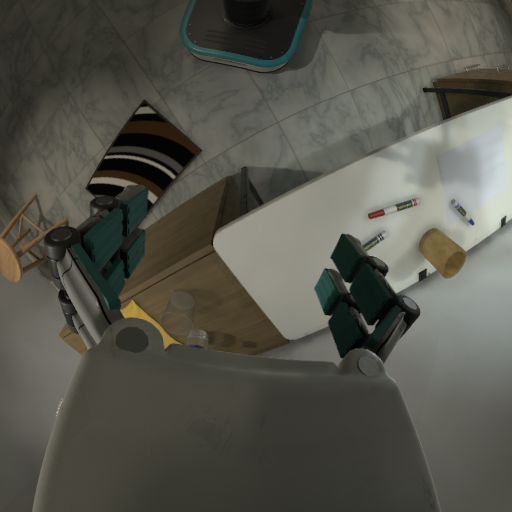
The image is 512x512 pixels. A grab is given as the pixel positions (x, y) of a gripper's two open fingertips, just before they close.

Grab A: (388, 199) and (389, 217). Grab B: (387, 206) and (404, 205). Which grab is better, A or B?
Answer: A

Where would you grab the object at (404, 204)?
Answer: [[385, 197], [400, 215]]

